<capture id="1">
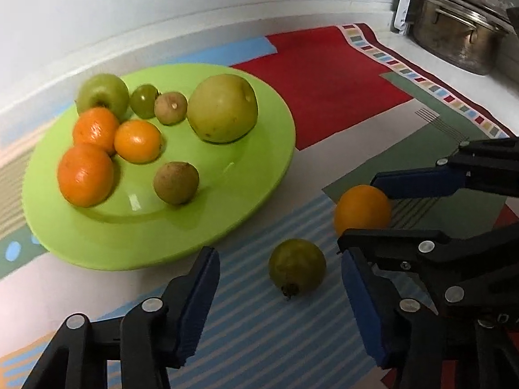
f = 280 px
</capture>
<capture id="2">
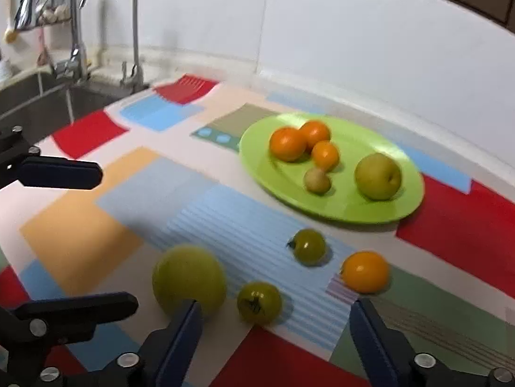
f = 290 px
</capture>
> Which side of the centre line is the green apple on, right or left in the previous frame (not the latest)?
left
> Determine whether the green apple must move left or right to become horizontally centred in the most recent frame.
left
